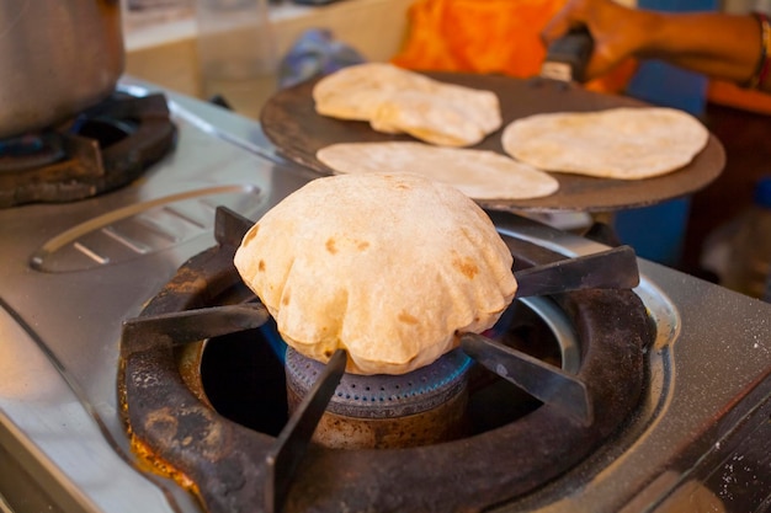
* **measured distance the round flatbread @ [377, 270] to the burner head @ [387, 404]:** 7.5cm
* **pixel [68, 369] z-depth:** 63.4cm
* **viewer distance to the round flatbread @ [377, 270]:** 57.8cm
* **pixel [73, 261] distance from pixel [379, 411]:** 26.8cm
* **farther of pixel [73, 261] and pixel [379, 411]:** Pixel [73, 261]
